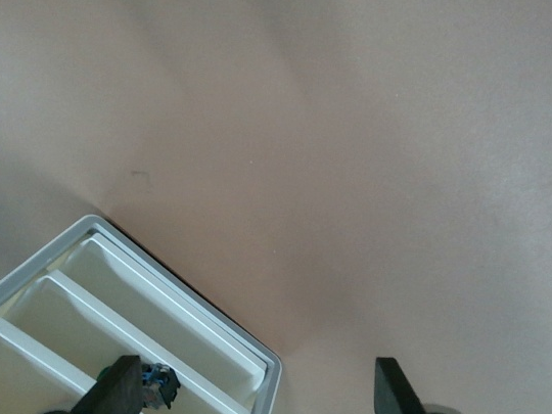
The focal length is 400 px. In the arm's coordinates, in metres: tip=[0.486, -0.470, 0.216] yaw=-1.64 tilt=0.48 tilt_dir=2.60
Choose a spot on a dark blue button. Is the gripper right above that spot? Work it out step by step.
Dark blue button: at (161, 384)
Going straight down, the gripper lands at: (327, 178)
Error right in the image ≈ -0.144 m
Error up in the image ≈ -0.187 m
Image right, in the arm's axes = (cos(yaw), sin(yaw)) = (cos(-1.64), sin(-1.64)) = (-0.069, -0.998)
Image up, in the arm's axes = (-sin(yaw), cos(yaw)) = (0.998, -0.069)
Move = error right × image right + error up × image up = -0.144 × (-0.069, -0.998) + (-0.187) × (0.998, -0.069) = (-0.177, 0.157) m
Goal = tip + move = (0.486, -0.470) + (-0.177, 0.157) = (0.309, -0.313) m
Distance to move = √((-0.177)² + 0.157²) = 0.237 m
Lined up (within 0.02 m)? 0.237 ≥ 0.02, so no
